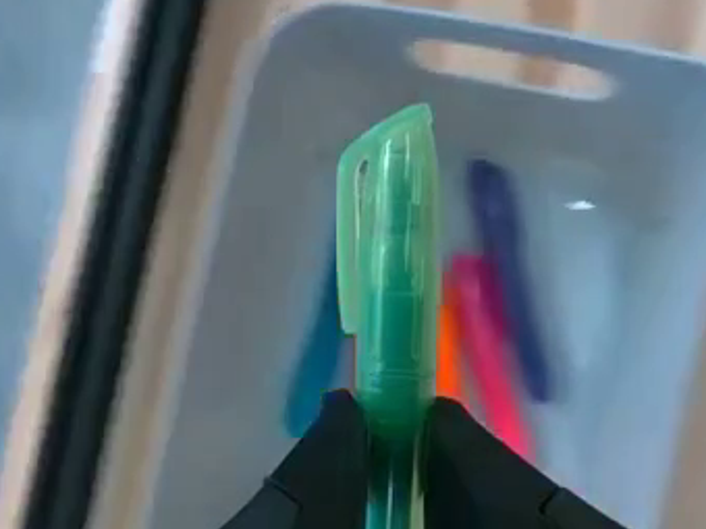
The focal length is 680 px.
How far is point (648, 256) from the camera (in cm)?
22.7
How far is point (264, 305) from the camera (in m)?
0.24
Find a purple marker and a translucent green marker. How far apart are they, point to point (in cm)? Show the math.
Purple marker: at (495, 212), depth ≈ 24.0 cm
Translucent green marker: at (389, 279), depth ≈ 9.6 cm
Gap across the image ≈ 5.8 cm
Depth gap = 24.0 − 9.6 = 14.4 cm
Distance = √(gap across the image² + depth gap²) = √(5.8² + 14.4²) = 15.5 cm
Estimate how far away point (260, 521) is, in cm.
6.5
